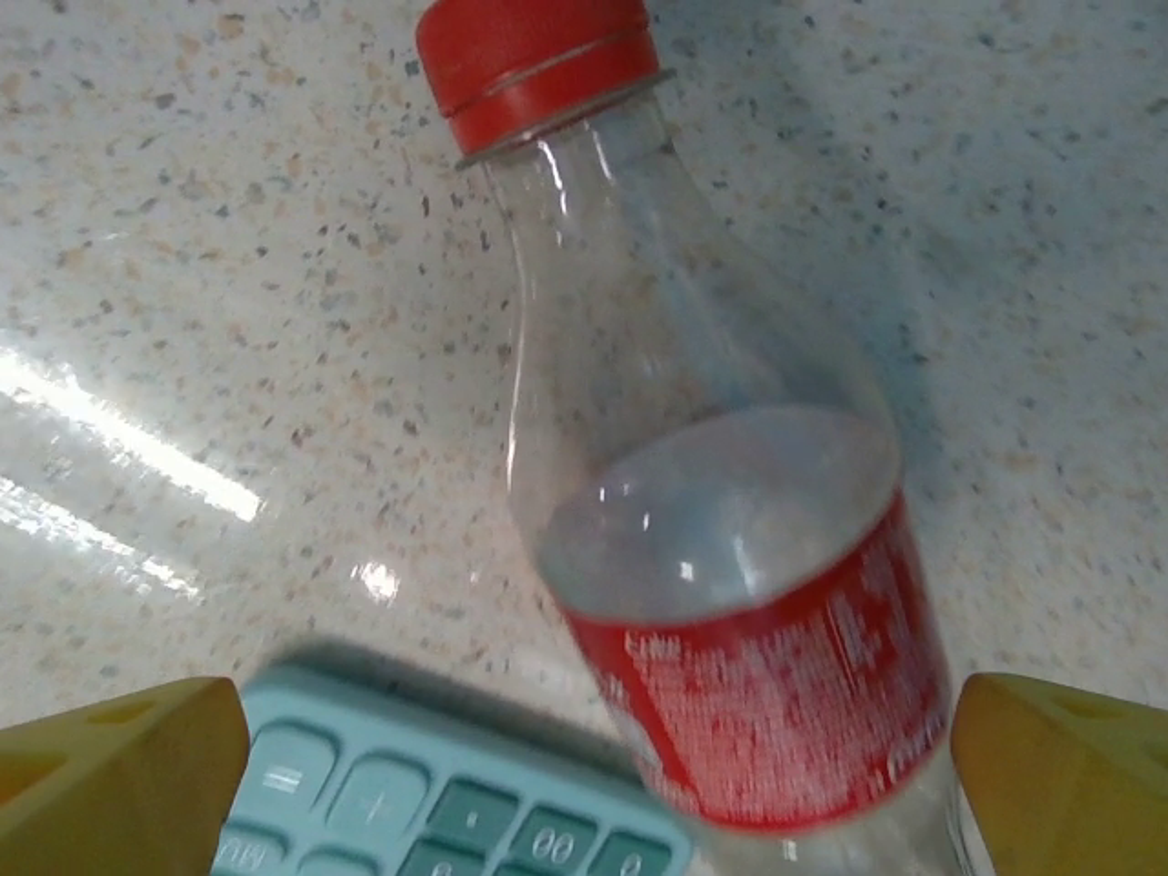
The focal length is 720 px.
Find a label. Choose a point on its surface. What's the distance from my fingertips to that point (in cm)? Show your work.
Where the fingertips would meet: pixel (597, 710), depth ≈ 9.3 cm
Label: pixel (785, 712), depth ≈ 10.1 cm
Ahead = object depth - fingertip depth = 10.1 - 9.3 = 0.8 cm
Right of the fingertips ≈ 2.7 cm
Down from the fingertips ≈ 0.3 cm
Distance = √(ahead² + right² + down²) = √(0.8² + 2.7² + 0.3²) = 2.8 cm
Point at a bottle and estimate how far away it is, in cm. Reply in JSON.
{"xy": [654, 510], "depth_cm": 10.1}
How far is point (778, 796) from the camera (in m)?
0.107
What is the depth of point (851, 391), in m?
0.151
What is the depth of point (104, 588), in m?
0.147
